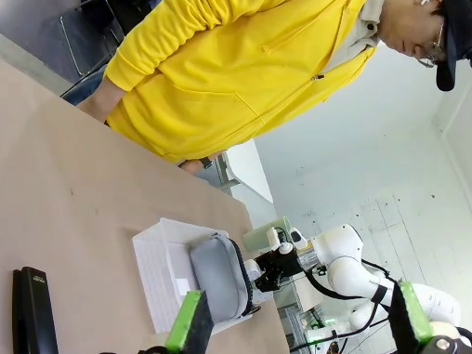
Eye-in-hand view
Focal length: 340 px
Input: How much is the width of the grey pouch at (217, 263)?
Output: 10.6 cm
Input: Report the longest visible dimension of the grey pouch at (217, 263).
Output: 18.3 cm
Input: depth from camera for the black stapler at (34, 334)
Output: 25.1 cm
